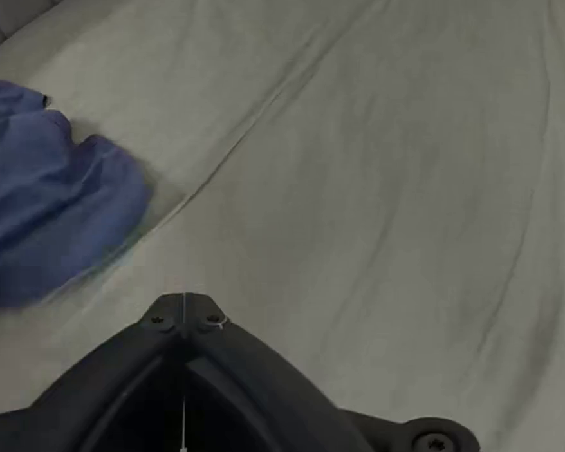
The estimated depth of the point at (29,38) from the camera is 48 cm.
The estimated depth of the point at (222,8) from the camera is 48 cm.
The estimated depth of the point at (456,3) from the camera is 49 cm.
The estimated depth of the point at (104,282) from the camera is 26 cm.
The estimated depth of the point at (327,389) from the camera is 23 cm.
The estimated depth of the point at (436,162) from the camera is 32 cm.
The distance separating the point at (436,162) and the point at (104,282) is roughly 30 cm.
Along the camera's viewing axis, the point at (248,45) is 42 cm out.
